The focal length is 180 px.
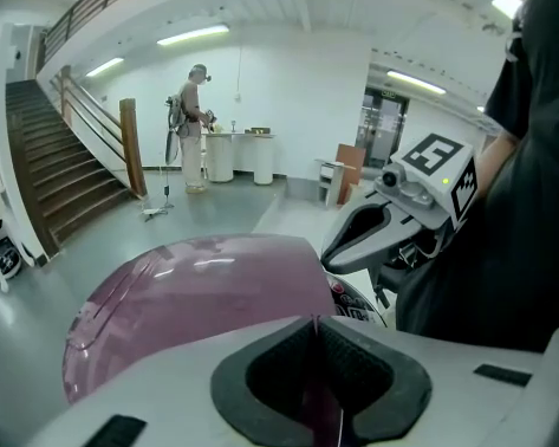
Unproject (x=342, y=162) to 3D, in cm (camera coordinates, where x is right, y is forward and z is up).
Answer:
(96.5, 261.7, 97.7)

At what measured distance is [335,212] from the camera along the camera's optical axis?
253.0cm

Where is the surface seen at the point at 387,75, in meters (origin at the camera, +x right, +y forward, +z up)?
(2.139, 2.734, 3.248)

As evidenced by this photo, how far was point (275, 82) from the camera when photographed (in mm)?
2358

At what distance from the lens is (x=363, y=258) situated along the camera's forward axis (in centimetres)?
15.8

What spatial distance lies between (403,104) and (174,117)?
17.165 ft

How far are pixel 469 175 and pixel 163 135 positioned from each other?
415.3 cm

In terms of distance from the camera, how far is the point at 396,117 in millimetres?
3846

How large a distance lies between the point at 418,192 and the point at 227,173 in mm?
2957

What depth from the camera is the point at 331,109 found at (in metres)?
2.40

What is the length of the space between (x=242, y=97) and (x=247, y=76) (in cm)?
34.6

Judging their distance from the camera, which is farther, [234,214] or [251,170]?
[251,170]

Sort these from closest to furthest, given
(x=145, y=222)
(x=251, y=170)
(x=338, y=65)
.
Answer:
1. (x=145, y=222)
2. (x=338, y=65)
3. (x=251, y=170)

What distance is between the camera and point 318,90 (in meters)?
2.30

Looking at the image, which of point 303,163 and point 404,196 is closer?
point 404,196

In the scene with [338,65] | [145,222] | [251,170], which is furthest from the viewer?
[251,170]

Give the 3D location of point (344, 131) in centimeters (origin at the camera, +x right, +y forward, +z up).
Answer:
(98.1, 251.3, 146.6)

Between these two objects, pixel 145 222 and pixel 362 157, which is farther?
pixel 362 157

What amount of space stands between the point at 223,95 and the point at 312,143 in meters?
1.67

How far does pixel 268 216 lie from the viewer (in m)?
2.06

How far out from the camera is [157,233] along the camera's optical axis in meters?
1.57

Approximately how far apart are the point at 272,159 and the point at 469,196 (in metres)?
2.72

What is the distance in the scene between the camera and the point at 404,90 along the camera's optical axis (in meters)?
3.09
